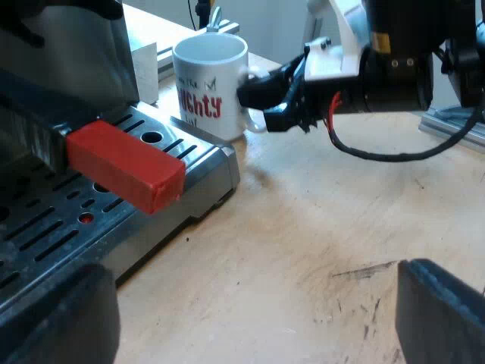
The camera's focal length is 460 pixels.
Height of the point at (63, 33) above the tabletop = 148 mm
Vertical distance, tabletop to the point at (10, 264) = 56 mm
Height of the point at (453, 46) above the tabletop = 179 mm
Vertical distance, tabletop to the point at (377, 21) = 187 mm
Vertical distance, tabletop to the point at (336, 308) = 0 mm
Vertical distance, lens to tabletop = 301 mm
